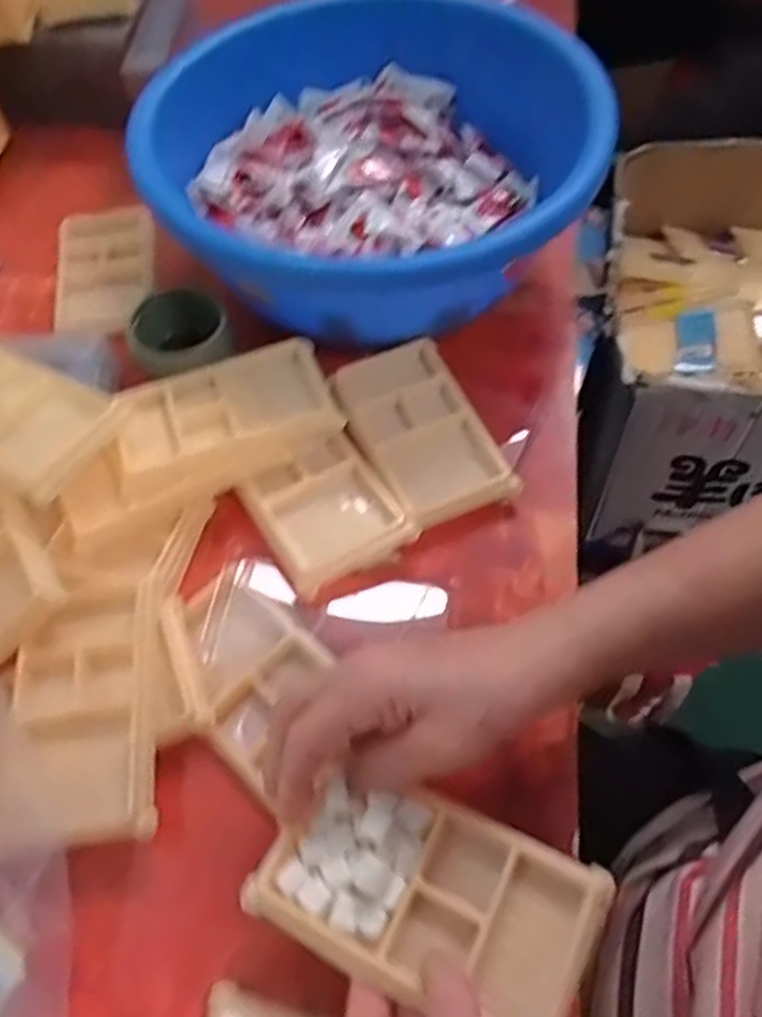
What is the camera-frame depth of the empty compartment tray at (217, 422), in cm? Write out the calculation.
Edges: (118, 466), (333, 398)
Actual size across the line of sight ≈ 14.3 cm
Apparent size = √((333 − 118)² + (466 − 398)²) = 225 px
Focal length ≈ 740 px
Depth = focal length × actual size ÷ apparent size = 740 × 14.3 ÷ 225 = 47.0 cm
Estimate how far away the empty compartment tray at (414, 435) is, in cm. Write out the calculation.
Edges: (370, 356), (469, 512)
Actual size across the line of sight ≈ 12.1 cm
Apparent size = √((469 − 370)² + (512 − 356)²) = 185 px
Depth = focal length × actual size ÷ apparent size = 740 × 12.1 ÷ 185 = 48.4 cm
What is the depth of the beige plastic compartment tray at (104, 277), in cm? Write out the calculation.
Edges: (104, 210), (104, 335)
Actual size across the line of sight ≈ 10.1 cm
Apparent size = 335 − 210 = 125 px
Depth = focal length × actual size ÷ apparent size = 740 × 10.1 ÷ 125 = 59.8 cm
